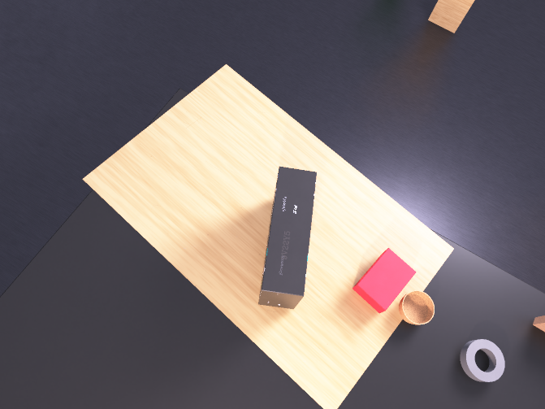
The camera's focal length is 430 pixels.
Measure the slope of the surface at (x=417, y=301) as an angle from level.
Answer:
1 degree
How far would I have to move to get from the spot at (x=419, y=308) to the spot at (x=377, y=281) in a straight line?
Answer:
8.1 cm
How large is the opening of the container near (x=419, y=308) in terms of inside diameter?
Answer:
4.6 cm
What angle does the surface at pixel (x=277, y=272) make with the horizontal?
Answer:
0 degrees
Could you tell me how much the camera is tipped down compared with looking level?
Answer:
69 degrees
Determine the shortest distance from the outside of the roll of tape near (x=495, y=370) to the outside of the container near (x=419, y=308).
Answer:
6.5 cm
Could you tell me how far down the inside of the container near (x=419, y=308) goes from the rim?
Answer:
1.8 cm
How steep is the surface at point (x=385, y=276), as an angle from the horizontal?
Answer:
0 degrees
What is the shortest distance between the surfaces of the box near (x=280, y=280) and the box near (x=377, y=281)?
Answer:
8.4 cm
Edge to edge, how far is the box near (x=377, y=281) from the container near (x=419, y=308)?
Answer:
0.9 cm
